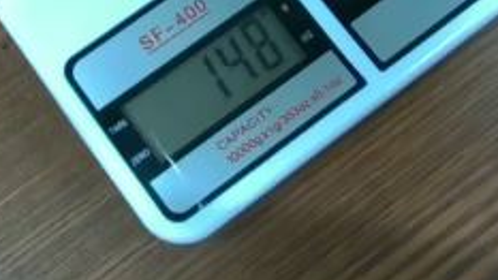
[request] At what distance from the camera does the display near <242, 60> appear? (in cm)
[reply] The display near <242, 60> sits about 19.8 cm away.
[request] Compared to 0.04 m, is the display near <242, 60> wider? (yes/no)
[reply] no
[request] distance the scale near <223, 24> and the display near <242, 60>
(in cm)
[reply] Around 1.2 cm.
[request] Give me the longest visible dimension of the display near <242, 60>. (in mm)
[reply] About 51 mm, I think.
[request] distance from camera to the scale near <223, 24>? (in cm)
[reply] The camera is 20.0 cm from the scale near <223, 24>.
